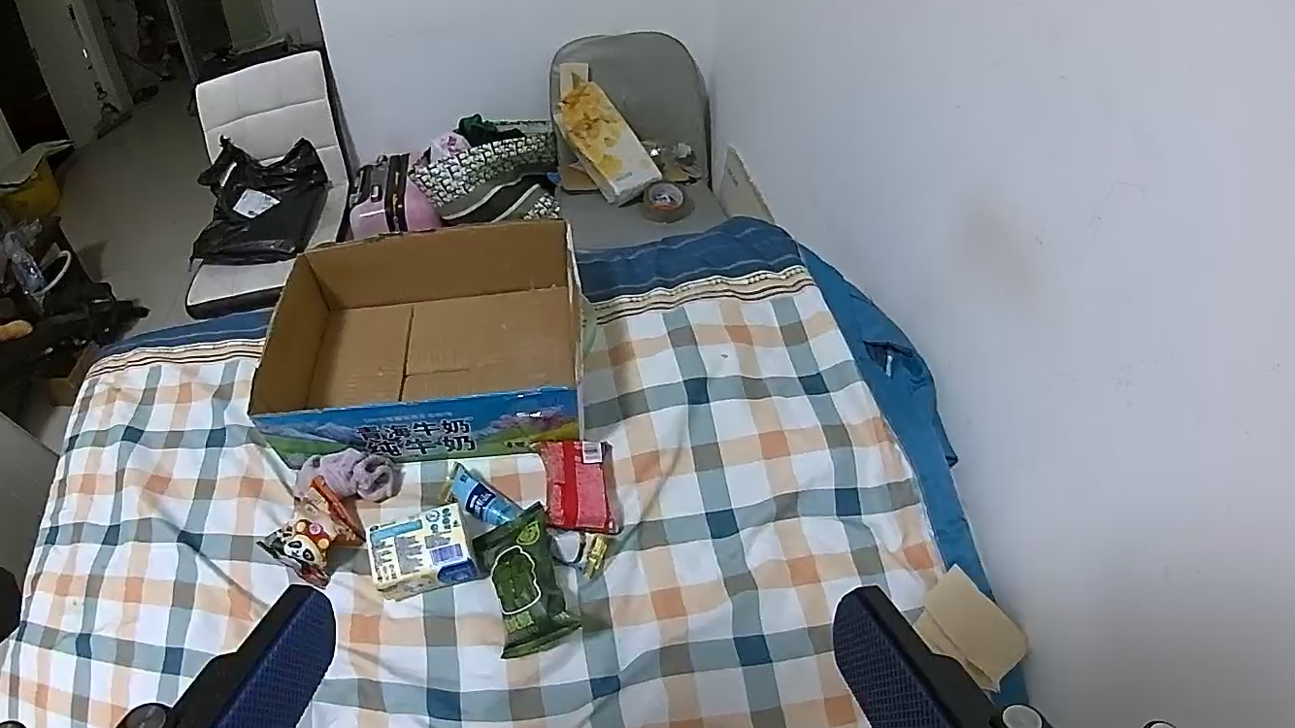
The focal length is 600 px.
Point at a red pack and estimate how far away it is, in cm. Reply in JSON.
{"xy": [580, 485], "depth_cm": 55.5}
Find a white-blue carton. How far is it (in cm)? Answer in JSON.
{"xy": [421, 548], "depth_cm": 50.2}
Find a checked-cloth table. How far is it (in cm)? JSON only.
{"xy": [735, 634], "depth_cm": 50.6}
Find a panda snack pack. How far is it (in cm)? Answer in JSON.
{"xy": [303, 542], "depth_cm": 50.4}
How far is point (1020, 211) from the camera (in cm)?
42.8
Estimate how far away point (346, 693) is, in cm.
46.1
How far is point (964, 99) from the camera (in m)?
0.466
